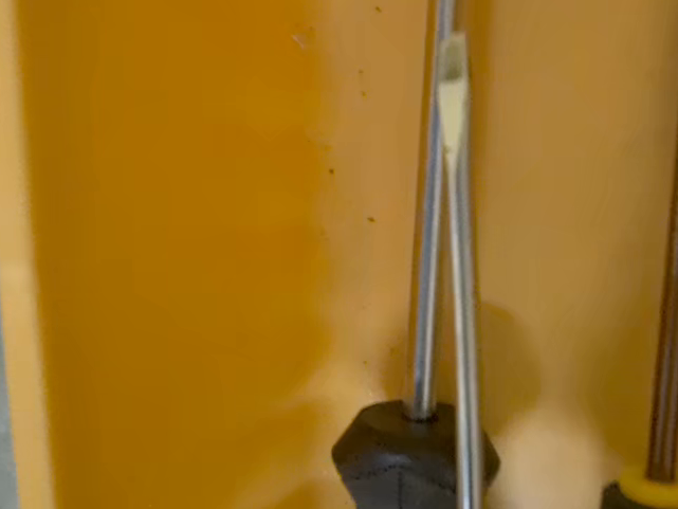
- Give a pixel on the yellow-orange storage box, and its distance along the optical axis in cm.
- column 191, row 13, 10.9 cm
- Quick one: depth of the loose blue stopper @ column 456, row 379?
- I can't spot any loose blue stopper.
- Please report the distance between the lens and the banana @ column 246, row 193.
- I can't spot any banana.
